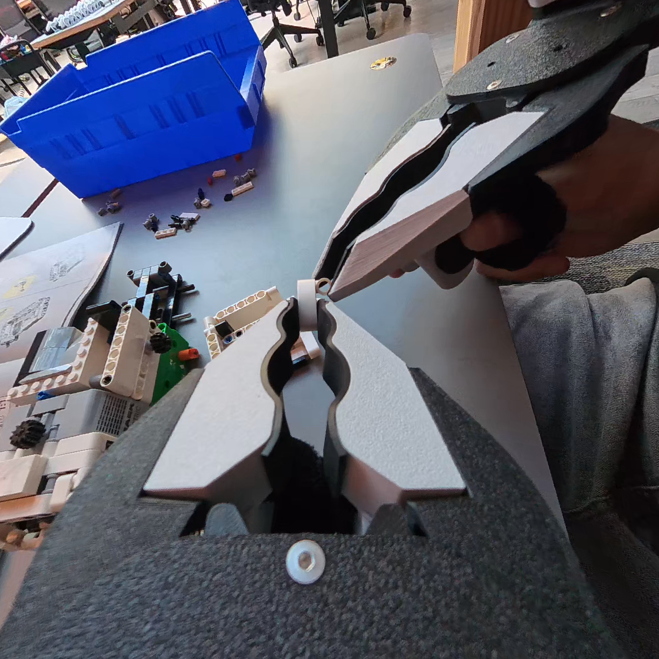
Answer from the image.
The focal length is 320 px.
How far is the surface at 46,126 from me, looking through this camera in cm? Tell me briefly.
35.6cm from the camera.
If I'm looking through this camera, how far away is the surface at 525,613 in cm? Tell me briefly.
About 4.5cm from the camera.
In this photo, does the surface at 564,53 lie less than 5cm from the point the shot was taken from? Answer yes or no.
No
Distance, the surface at 92,365 to the surface at 625,160 in cm? Tell me briefly.
Roughly 28.9cm in a straight line.
Less than 100cm from the camera: is that where the surface at 33,50 is? Answer yes or no.
No
Would you say the surface at 92,365 sits under 42cm away from the camera? Answer yes or no.
Yes
From the surface at 46,126, how far is the surface at 564,53 in cm? Tell me briefly.
Close to 48.8cm.
Depth to the surface at 111,404, please. [cm] Answer in a sentence.
I'd say 15.9cm.
